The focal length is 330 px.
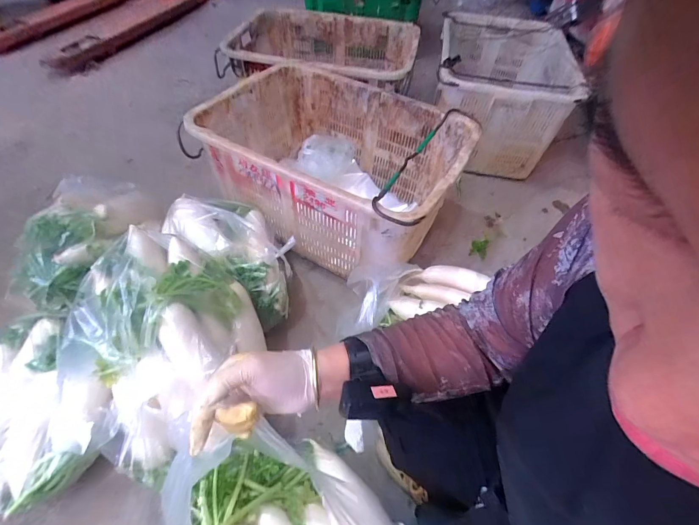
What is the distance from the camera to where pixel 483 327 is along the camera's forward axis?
368 millimetres

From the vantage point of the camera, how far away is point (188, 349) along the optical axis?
54.6 cm

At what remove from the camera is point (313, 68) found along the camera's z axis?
3.215 ft

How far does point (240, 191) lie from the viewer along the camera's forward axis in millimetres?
922

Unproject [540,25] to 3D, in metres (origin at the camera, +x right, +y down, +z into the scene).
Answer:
(0.713, -0.883, 1.244)

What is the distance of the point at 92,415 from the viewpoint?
50.5cm

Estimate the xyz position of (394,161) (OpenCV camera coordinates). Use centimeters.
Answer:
(14.9, -33.3, 109.9)

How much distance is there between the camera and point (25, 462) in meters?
0.558

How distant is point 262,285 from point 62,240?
1.228ft

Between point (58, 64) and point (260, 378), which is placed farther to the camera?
point (58, 64)

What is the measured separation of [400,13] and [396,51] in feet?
1.386

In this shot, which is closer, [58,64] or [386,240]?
[386,240]

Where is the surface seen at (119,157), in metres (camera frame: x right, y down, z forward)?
(-0.852, -0.389, 1.237)

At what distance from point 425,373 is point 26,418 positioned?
688 millimetres

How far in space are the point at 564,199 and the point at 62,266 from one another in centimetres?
143.6

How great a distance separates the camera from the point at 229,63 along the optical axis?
3.376 ft

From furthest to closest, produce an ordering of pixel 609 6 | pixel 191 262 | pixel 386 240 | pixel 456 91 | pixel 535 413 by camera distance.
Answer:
pixel 609 6 → pixel 456 91 → pixel 386 240 → pixel 191 262 → pixel 535 413

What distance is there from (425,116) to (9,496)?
3.933ft

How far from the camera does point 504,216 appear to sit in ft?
3.888

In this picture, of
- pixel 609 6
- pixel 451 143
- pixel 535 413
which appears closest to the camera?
pixel 535 413

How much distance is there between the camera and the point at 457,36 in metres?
1.293

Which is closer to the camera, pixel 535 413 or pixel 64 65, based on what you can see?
pixel 535 413

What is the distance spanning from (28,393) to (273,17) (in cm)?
119.4
